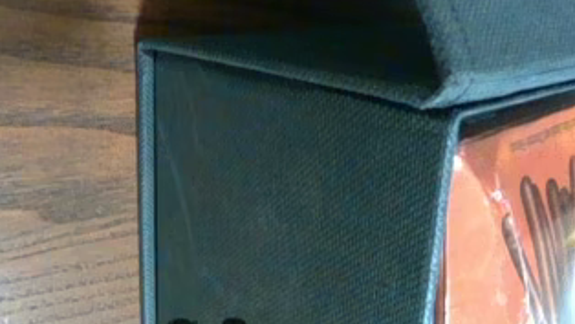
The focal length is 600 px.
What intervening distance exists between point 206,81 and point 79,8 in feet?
0.11

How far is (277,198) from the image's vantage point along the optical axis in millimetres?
110

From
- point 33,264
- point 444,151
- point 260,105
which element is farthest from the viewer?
point 33,264

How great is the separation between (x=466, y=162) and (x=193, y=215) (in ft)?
0.21

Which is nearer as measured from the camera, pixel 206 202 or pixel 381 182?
pixel 381 182

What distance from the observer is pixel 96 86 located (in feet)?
0.42

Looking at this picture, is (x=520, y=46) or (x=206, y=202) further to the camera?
(x=206, y=202)

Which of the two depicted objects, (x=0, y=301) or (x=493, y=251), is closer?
(x=493, y=251)

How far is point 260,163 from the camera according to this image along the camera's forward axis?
111 mm

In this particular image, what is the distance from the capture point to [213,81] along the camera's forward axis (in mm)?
118

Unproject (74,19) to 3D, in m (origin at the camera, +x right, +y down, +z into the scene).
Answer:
(-0.046, -0.030, 0.121)

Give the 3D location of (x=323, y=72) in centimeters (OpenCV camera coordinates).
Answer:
(0.5, -1.4, 9.5)

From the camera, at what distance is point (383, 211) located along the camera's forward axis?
0.09 meters

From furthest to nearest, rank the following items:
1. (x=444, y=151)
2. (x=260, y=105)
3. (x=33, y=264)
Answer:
(x=33, y=264)
(x=260, y=105)
(x=444, y=151)

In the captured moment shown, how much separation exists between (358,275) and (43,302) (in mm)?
79

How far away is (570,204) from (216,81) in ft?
0.24

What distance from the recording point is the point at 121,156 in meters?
0.14

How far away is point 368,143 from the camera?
9.2 cm

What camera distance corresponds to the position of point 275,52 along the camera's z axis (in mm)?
116

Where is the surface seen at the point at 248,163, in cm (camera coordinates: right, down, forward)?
(-0.8, 0.0, 11.4)

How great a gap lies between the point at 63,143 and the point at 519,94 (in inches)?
3.57

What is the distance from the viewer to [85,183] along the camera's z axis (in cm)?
13.4
